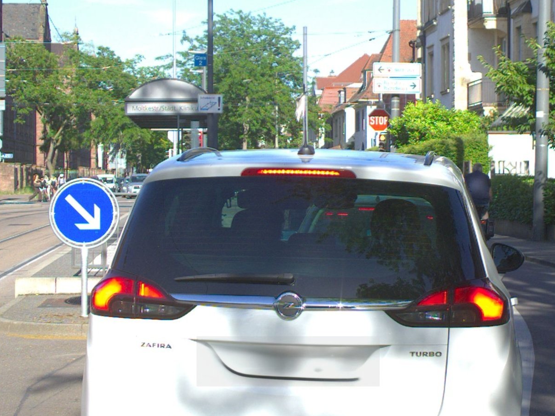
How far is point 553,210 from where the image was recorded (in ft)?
113

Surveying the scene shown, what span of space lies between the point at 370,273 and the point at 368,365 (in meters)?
0.35

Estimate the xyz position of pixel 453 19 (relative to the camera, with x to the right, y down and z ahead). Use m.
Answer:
(7.89, -8.43, 70.98)

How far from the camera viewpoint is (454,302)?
588 centimetres

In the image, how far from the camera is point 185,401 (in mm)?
6018

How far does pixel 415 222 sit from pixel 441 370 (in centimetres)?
57

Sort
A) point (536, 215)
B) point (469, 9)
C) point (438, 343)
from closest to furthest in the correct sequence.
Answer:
point (438, 343), point (536, 215), point (469, 9)

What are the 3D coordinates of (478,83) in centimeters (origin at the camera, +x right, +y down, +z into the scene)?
(850, -522, 6679)

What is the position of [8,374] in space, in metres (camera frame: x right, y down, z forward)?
(-2.03, 1.25, 11.95)

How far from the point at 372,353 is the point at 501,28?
62.0 metres

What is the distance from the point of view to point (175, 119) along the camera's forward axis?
35462mm

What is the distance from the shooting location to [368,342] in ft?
19.4

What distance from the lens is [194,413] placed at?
19.7 feet

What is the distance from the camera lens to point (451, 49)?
234 ft

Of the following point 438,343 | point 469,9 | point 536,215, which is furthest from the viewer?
point 469,9

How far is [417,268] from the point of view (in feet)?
19.8

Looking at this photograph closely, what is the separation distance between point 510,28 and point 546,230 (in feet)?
93.5

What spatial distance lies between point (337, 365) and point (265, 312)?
0.34 m

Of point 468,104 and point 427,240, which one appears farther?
point 468,104

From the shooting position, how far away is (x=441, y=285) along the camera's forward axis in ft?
19.6

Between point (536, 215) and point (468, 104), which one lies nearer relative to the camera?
point (536, 215)

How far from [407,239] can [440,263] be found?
0.17m

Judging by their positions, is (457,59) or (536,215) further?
(457,59)
